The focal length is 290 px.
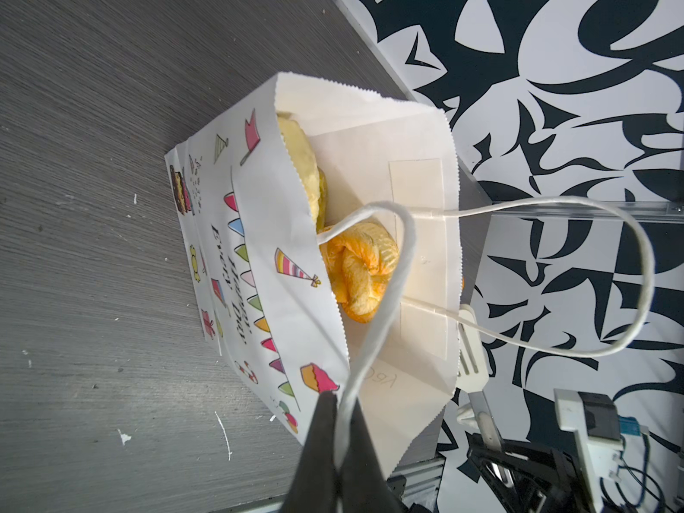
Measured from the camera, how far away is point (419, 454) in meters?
0.79

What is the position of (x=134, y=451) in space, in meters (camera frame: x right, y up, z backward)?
(-0.234, -0.205, -0.325)

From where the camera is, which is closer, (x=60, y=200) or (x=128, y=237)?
(x=60, y=200)

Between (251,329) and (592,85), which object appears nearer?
(251,329)

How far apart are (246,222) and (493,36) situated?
526 millimetres

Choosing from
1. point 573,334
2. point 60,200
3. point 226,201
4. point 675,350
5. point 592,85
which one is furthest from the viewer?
point 573,334

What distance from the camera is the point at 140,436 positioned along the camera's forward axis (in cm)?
32.7

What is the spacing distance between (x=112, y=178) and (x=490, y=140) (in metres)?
0.72

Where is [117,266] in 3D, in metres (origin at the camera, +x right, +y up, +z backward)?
(-0.232, -0.009, -0.292)

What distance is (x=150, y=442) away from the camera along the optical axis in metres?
0.34

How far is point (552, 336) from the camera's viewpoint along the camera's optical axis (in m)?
0.79

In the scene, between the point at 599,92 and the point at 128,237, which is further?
the point at 599,92

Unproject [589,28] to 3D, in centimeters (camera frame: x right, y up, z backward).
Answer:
(34.8, 30.1, -41.0)

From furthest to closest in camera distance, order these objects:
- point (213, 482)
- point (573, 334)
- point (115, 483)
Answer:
point (573, 334) > point (213, 482) > point (115, 483)

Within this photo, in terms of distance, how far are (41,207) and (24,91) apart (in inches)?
3.59

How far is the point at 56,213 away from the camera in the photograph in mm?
255

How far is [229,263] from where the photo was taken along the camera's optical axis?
18.1 centimetres

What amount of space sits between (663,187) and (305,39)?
2.679ft

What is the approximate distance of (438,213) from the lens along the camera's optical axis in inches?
8.37

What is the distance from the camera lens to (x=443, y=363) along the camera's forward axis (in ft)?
0.77

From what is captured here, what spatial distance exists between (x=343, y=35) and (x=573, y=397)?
0.54m

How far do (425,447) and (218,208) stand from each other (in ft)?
2.85

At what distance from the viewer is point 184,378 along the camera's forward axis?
352mm
